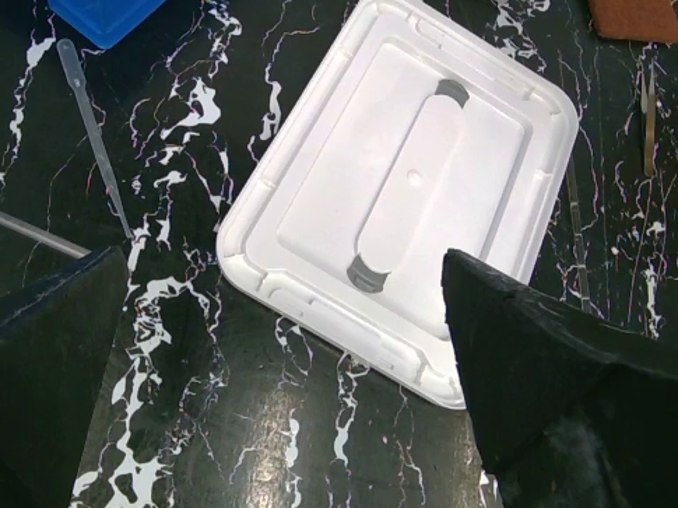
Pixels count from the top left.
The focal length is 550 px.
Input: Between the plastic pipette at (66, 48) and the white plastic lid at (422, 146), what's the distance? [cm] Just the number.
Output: 28.2
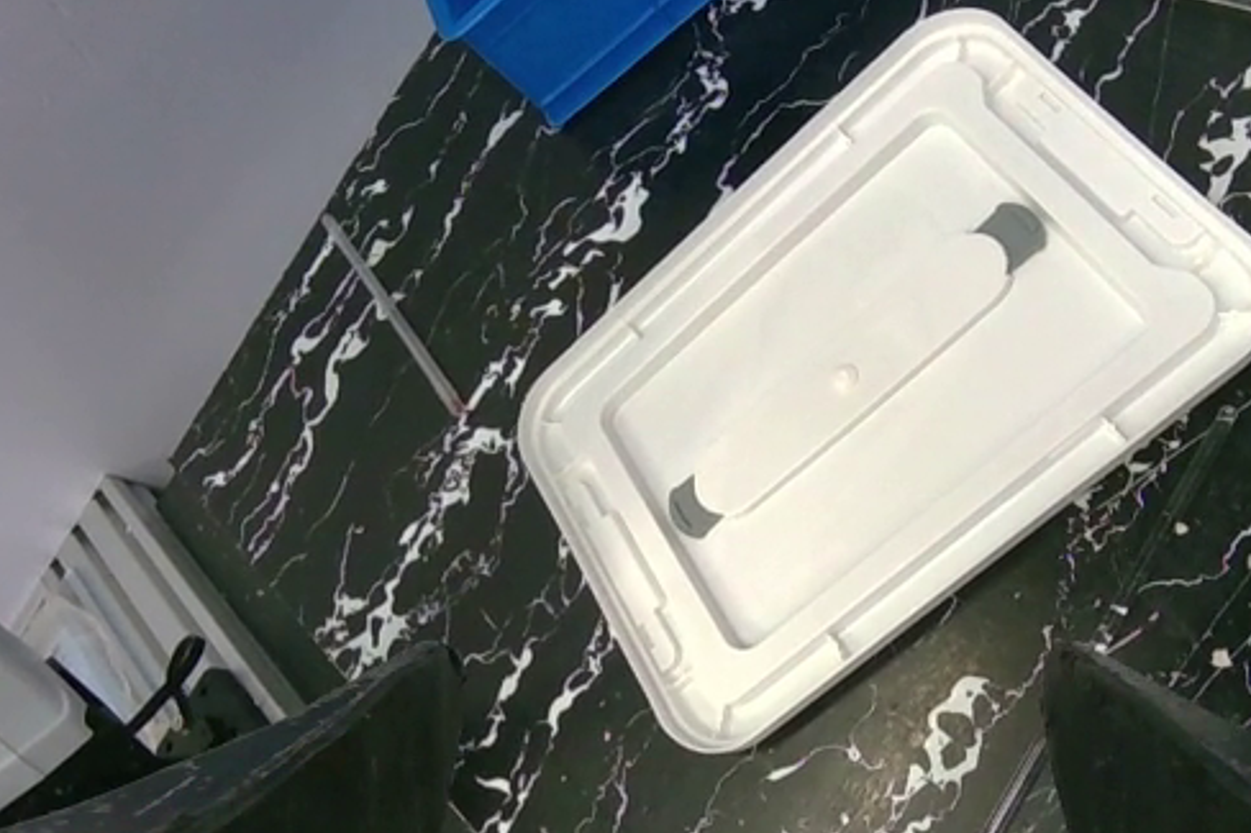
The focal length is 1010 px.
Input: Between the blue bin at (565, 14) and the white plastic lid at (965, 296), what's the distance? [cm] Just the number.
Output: 26.0
